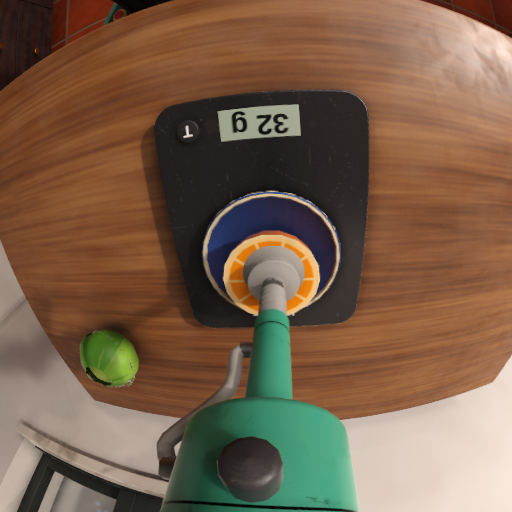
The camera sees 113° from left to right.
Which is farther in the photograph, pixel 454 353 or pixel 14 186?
pixel 454 353

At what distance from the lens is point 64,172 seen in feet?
0.70

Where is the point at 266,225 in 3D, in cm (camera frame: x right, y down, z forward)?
(0.8, -2.5, 20.7)

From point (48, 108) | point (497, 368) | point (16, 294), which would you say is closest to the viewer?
point (48, 108)

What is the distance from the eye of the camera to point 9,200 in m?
0.23

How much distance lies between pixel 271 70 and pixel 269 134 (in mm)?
58

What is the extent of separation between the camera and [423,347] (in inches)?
11.60

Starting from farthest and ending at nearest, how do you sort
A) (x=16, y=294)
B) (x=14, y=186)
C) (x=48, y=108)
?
(x=16, y=294) > (x=14, y=186) > (x=48, y=108)

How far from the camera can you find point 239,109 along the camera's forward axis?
170mm

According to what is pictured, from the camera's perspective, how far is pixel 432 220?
0.704 ft

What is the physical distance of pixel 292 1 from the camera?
137 millimetres

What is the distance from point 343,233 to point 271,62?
155mm

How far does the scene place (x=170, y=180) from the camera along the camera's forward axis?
0.20 metres

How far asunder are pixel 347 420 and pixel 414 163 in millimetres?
534

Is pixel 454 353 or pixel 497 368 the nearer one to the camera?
pixel 454 353

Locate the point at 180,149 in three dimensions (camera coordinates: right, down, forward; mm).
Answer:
(-59, -84, 186)

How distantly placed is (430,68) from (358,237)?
17.5cm

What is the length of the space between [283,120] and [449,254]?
22.3cm

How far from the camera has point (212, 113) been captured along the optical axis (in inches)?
6.79

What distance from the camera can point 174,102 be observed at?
18.4 cm

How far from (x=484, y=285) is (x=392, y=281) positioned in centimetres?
15.4

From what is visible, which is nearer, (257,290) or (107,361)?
(257,290)

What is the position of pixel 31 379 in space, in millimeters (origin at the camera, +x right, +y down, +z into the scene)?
(-753, 414, 564)
